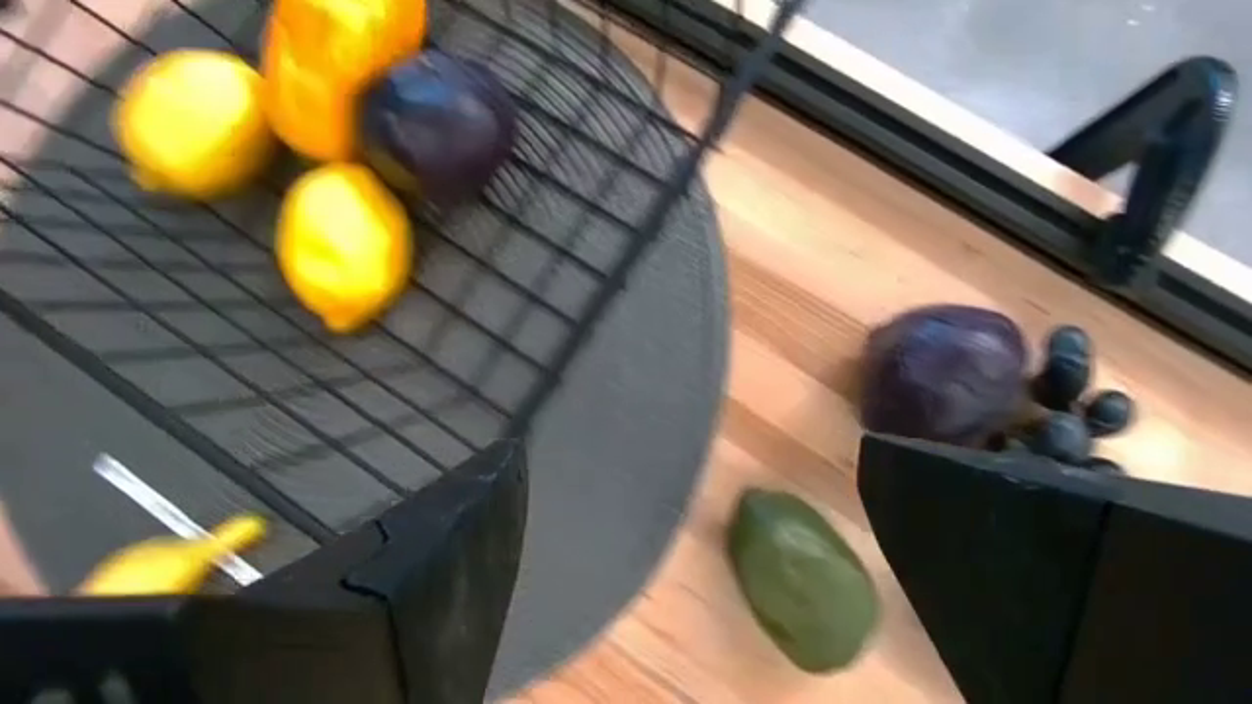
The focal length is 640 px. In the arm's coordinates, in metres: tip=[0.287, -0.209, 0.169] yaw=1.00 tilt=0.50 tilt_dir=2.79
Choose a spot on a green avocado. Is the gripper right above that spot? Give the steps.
Green avocado: at (803, 575)
Where the gripper would land: (709, 446)
Gap right in the picture: about 0.035 m
Gap up in the picture: about -0.047 m
Picture right, in the arm's axes = (cos(yaw), sin(yaw)) = (cos(1.00), sin(1.00)) = (0.540, 0.841)
Picture up, in the arm's axes = (-sin(yaw), cos(yaw)) = (-0.841, 0.540)
Move = gap right * picture right + gap up * picture up = 0.035 * (0.540, 0.841) + (-0.047) * (-0.841, 0.540) = (0.058, 0.004) m
New position = tip + move = (0.287, -0.209) + (0.058, 0.004) = (0.345, -0.205) m
Distance to move = sqrt(0.058^2 + 0.004^2) = 0.058 m
Lined up (within 0.02 m)? 0.058 >= 0.02, so no
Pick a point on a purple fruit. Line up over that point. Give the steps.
Purple fruit: at (945, 372)
Where the gripper would land: (709, 446)
Gap right in the picture: about 0.085 m
Gap up in the picture: about 0.027 m
Picture right, in the arm's axes = (cos(yaw), sin(yaw)) = (cos(1.00), sin(1.00)) = (0.540, 0.841)
Picture up, in the arm's axes = (-sin(yaw), cos(yaw)) = (-0.841, 0.540)
Move = gap right * picture right + gap up * picture up = 0.085 * (0.540, 0.841) + 0.027 * (-0.841, 0.540) = (0.023, 0.086) m
New position = tip + move = (0.287, -0.209) + (0.023, 0.086) = (0.310, -0.123) m
Distance to move = sqrt(0.023^2 + 0.086^2) = 0.089 m
Lined up to begin with (within 0.02 m)? 0.089 >= 0.02, so no
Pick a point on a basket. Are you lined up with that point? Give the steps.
Basket: at (585, 255)
Where the gripper would land: (709, 446)
Gap right in the picture: about -0.057 m
Gap up in the picture: about 0.088 m
Picture right, in the arm's axes = (cos(yaw), sin(yaw)) = (cos(1.00), sin(1.00)) = (0.540, 0.841)
Picture up, in the arm's axes = (-sin(yaw), cos(yaw)) = (-0.841, 0.540)
Move = gap right * picture right + gap up * picture up = -0.057 * (0.540, 0.841) + 0.088 * (-0.841, 0.540) = (-0.105, 0.000) m
New position = tip + move = (0.287, -0.209) + (-0.105, 0.000) = (0.182, -0.209) m
Distance to move = sqrt((-0.105)^2 + 0.000^2) = 0.105 m
Lined up (within 0.02 m)? 0.105 >= 0.02, so no
